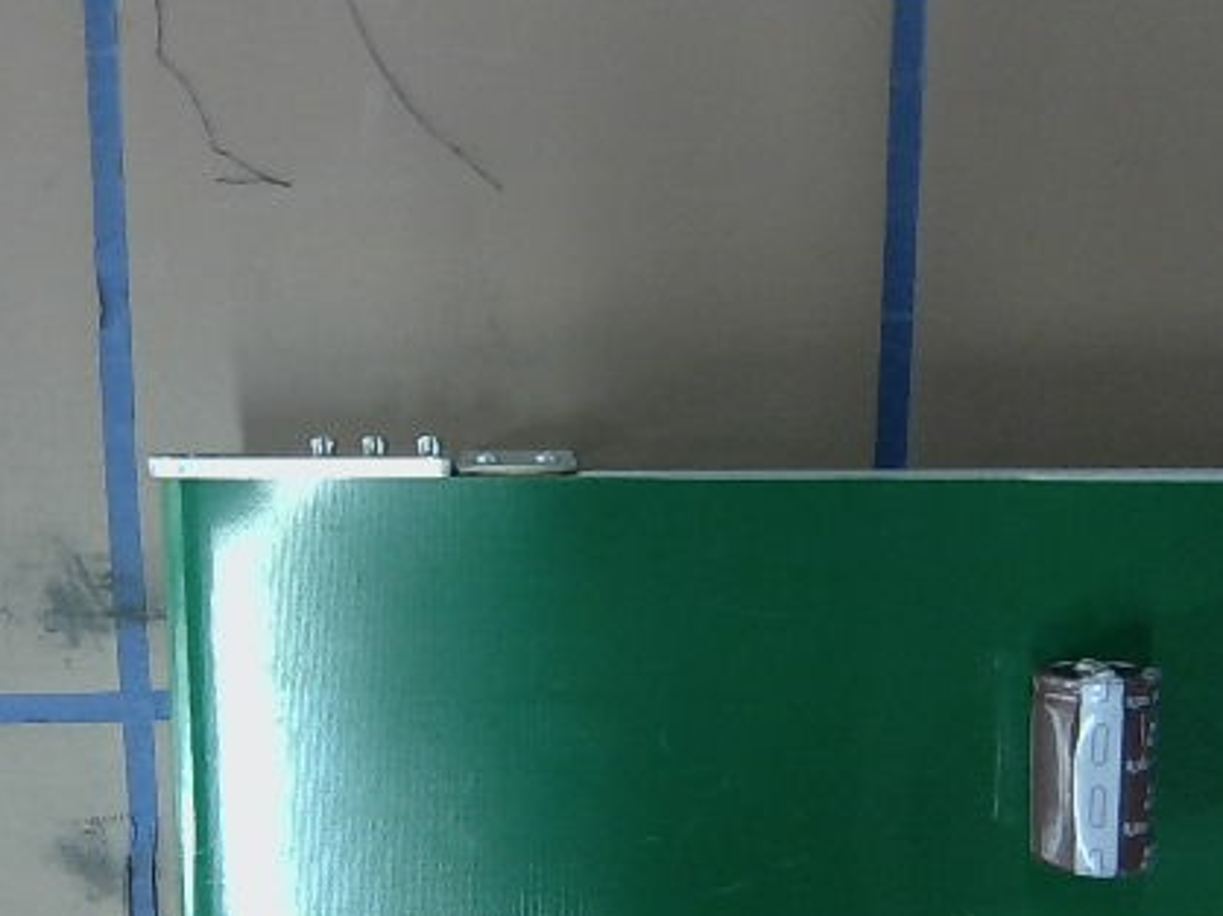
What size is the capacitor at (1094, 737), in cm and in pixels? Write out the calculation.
Actual size ~ 5.6 cm
Edge pixels: (1094, 659), (1094, 876)
Apparent size = 876 - 659 = 217 px
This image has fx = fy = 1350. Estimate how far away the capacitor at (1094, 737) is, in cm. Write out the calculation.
Distance = focal length * actual size / apparent size = 1350 * 5.6 / 217 = 34.8 cm
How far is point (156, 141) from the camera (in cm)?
41.7
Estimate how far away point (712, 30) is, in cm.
40.4
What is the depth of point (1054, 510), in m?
0.36
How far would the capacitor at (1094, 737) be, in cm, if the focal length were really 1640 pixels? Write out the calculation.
Distance = focal length * actual size / apparent size = 1640 * 5.6 / 217 = 42.3 cm
